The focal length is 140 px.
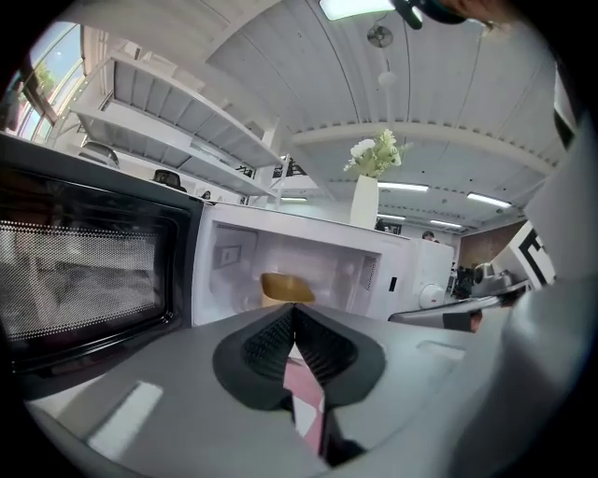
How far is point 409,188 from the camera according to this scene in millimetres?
2274

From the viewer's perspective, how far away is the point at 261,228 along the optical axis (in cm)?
20.6

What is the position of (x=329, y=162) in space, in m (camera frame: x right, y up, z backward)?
(0.766, 1.726, -3.010)

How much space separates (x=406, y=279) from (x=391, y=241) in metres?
0.062

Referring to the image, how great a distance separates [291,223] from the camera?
0.202 meters

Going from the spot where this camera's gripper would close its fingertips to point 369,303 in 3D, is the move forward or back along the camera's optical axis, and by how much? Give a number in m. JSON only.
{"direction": "forward", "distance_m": 0.083}

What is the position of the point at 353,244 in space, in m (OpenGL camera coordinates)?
(0.083, -0.010, -0.196)

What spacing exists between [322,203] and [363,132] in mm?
2850

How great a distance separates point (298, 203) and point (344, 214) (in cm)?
161.1

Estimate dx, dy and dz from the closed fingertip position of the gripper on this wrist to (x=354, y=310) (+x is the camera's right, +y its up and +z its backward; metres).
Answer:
(0.101, -0.085, -0.126)

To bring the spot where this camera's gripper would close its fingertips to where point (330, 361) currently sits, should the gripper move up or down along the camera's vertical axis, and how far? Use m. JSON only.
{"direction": "down", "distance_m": 0.017}

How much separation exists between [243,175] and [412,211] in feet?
18.592

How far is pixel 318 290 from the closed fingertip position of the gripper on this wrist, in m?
0.380

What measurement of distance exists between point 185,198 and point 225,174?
1147mm

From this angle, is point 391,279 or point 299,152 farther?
point 299,152

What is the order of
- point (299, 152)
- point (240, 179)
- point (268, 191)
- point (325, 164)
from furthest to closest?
point (325, 164)
point (299, 152)
point (268, 191)
point (240, 179)

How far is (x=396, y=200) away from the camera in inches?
155.86

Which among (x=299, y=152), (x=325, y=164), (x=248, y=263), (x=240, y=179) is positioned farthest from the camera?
(x=325, y=164)

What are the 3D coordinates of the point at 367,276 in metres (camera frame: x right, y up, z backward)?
(0.123, -0.069, -0.223)

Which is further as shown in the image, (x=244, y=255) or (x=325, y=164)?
(x=325, y=164)

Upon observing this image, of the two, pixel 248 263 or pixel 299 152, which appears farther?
pixel 299 152

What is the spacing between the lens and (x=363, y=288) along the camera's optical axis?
0.227m

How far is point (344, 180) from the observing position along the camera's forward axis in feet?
12.091

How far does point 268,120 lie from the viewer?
1791 mm

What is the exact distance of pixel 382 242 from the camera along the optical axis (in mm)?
192

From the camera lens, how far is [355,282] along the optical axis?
26.6 centimetres

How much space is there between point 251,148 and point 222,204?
4.823 feet
